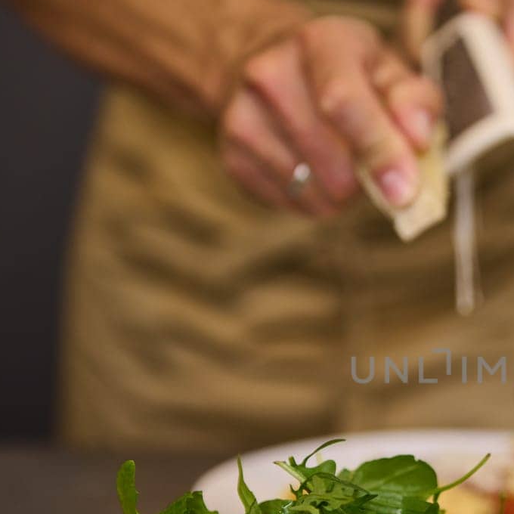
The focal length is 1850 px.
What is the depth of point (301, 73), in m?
0.93
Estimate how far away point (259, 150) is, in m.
0.95
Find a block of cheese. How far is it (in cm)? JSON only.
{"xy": [425, 196], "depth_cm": 88.4}
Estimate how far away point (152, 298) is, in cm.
124.5
